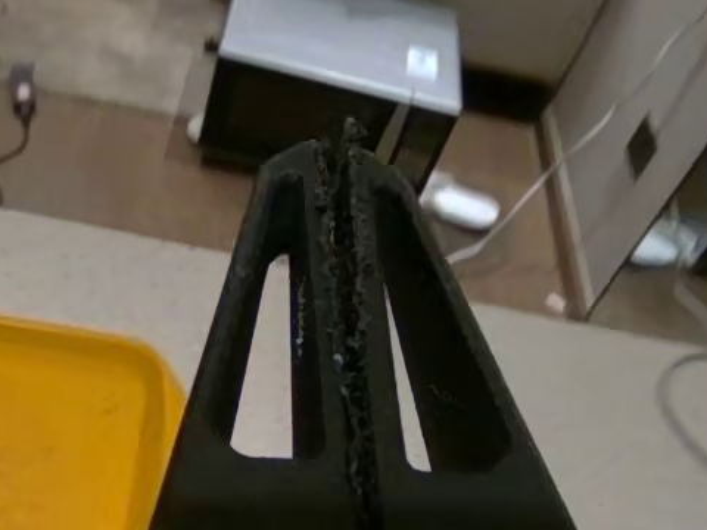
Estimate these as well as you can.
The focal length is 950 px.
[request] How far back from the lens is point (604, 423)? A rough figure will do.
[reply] I'd say 0.68 m.
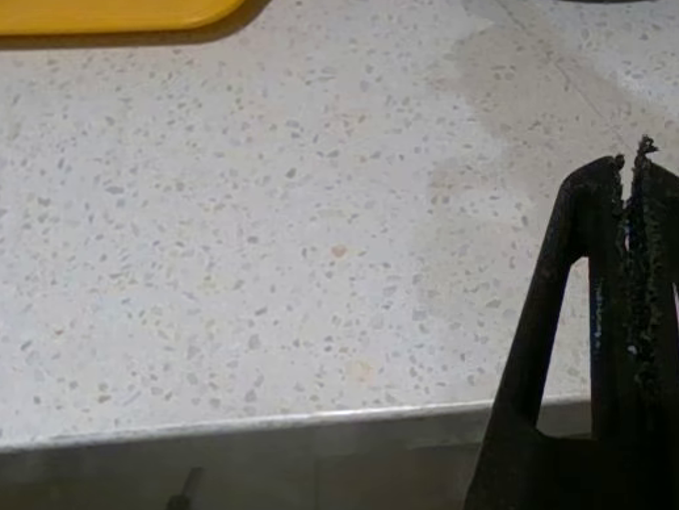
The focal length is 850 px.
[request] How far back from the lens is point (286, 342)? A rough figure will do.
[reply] I'd say 0.30 m.
